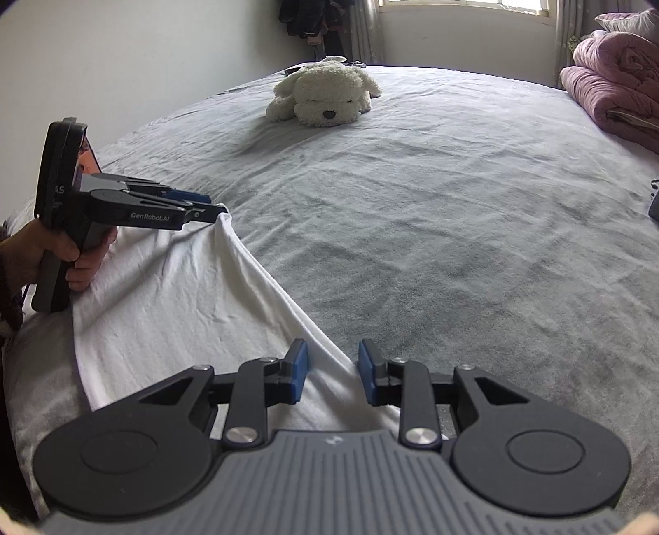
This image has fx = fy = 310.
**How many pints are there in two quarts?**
Four pints

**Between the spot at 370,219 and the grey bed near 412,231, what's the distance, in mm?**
38

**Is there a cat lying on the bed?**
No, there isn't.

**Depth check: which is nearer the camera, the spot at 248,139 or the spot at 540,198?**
spot at 540,198

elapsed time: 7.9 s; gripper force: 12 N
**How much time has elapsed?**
7.9 s

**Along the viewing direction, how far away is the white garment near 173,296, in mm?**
206

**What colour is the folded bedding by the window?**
The folded bedding is pink.

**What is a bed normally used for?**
Sleeping or resting

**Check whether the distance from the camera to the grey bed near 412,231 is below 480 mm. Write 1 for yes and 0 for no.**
1

